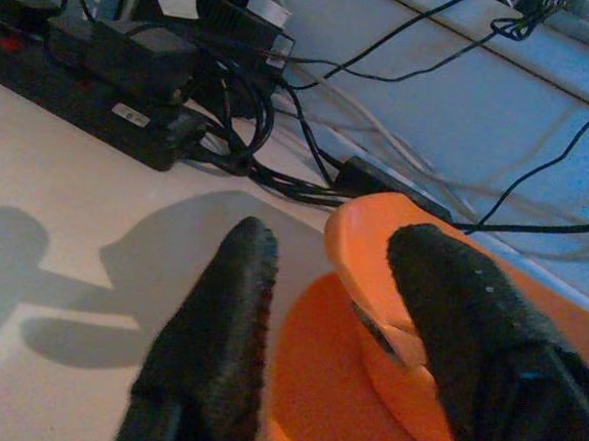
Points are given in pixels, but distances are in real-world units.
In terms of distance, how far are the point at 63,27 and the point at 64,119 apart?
2.52 inches

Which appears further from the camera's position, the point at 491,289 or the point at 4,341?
the point at 4,341

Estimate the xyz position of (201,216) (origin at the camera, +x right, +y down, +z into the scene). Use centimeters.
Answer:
(-6.1, -0.2, 27.2)

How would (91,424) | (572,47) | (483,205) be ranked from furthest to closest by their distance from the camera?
(483,205), (572,47), (91,424)

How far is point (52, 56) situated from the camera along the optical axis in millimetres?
291

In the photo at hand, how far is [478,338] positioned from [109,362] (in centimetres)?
13.6

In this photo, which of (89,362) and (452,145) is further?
(452,145)

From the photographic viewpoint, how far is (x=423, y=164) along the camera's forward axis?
481mm

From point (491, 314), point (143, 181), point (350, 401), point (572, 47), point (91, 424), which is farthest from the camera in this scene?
point (572, 47)

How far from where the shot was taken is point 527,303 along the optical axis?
67mm

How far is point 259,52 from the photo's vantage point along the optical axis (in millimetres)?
457

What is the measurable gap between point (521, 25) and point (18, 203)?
14.87 inches

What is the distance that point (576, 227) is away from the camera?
36.0 cm

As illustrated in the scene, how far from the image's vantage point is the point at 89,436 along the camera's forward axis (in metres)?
0.13

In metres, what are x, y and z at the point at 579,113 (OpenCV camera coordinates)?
(0.287, -0.108, 0.402)

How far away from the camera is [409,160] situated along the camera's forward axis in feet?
1.58

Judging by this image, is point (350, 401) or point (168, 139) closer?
point (350, 401)

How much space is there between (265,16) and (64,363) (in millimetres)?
417

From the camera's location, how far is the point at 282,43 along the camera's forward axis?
0.48 metres

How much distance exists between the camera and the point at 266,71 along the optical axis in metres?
0.48

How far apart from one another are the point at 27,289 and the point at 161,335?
126mm

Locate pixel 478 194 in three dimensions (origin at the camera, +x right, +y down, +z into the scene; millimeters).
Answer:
(208, -29, 459)

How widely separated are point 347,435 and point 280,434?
0.110 ft
